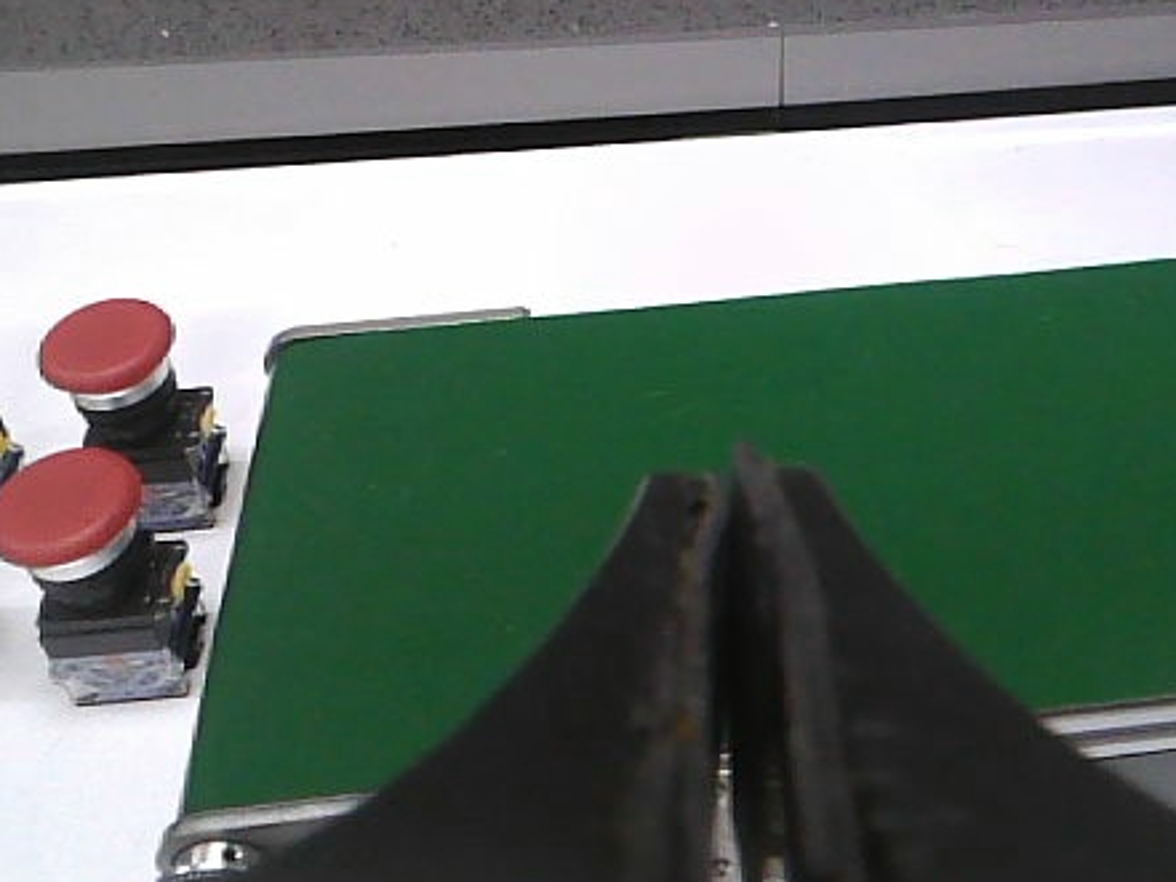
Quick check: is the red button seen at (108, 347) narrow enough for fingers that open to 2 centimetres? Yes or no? No.
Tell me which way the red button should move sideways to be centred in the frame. Right.
